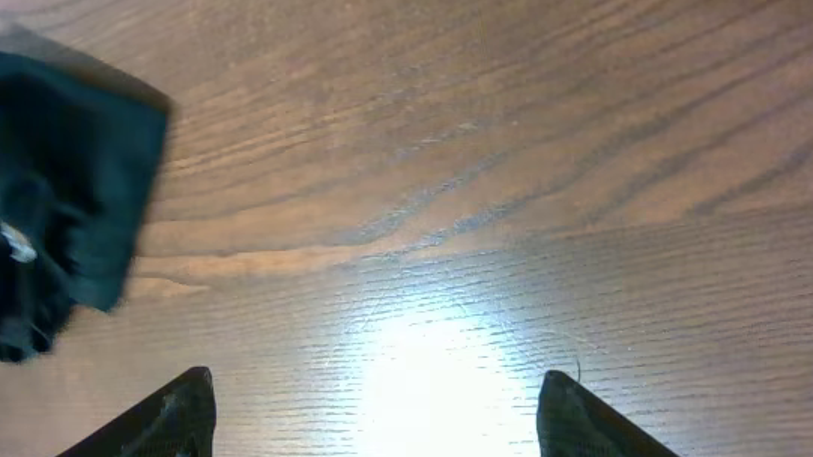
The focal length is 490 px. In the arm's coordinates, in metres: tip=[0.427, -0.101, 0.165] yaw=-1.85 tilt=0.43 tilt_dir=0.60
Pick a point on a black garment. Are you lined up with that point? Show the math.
Black garment: at (32, 148)
Spot straight below the gripper: (489, 246)
Error right in the picture ≈ -0.309 m
Error up in the picture ≈ 0.050 m
Picture right, in the arm's axes = (cos(yaw), sin(yaw)) = (cos(-1.85), sin(-1.85)) = (-0.276, -0.961)
Picture up, in the arm's axes = (-sin(yaw), cos(yaw)) = (0.961, -0.276)
Move = error right × picture right + error up × picture up = -0.309 × (-0.276, -0.961) + 0.050 × (0.961, -0.276) = (0.133, 0.283) m
New position = tip + move = (0.427, -0.101) + (0.133, 0.283) = (0.560, 0.182) m
Length of the move = √(0.133² + 0.283²) = 0.313 m
Lined up (within 0.02 m)? 0.313 ≥ 0.02, so no
